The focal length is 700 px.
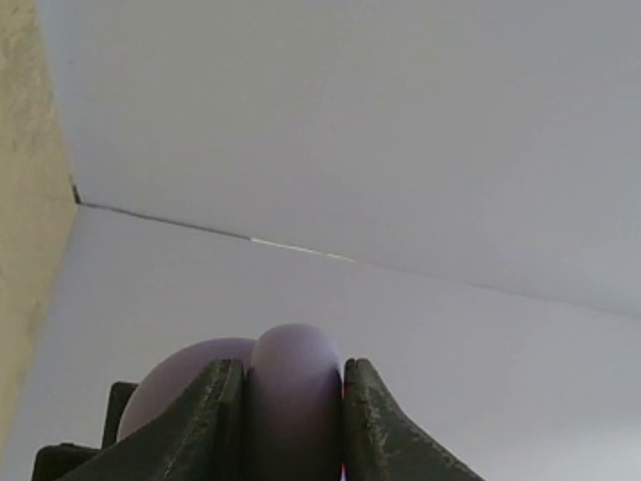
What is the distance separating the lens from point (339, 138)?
67.7cm

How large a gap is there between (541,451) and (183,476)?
2.822ft

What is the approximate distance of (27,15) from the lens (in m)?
0.510

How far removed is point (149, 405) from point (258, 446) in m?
0.030

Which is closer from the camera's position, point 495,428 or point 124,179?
point 124,179

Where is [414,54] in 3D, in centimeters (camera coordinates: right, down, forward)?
(7.6, -15.0, 56.3)

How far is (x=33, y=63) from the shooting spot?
0.541 metres

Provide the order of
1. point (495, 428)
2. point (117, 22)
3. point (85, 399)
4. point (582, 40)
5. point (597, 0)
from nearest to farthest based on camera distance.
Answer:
point (597, 0) < point (582, 40) < point (117, 22) < point (85, 399) < point (495, 428)

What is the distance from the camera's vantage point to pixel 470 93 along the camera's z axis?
1.962 ft

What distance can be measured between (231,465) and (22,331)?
62.9 centimetres

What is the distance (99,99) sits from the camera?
2.167ft

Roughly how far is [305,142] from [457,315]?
35.6 cm

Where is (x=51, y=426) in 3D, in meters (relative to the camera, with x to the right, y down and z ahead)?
(-0.284, 0.196, 0.731)

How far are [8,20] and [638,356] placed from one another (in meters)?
0.864

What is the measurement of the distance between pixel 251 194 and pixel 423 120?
23.8 cm

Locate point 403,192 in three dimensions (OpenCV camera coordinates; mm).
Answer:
(90, -52, 752)

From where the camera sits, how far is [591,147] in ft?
2.110

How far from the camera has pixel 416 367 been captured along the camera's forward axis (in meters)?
0.866

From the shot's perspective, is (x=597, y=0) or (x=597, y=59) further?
(x=597, y=59)

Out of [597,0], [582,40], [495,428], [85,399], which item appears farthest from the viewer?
[495,428]

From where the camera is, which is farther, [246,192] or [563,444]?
[563,444]

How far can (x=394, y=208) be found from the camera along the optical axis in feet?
2.579

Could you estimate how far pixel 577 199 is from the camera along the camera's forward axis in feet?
2.374
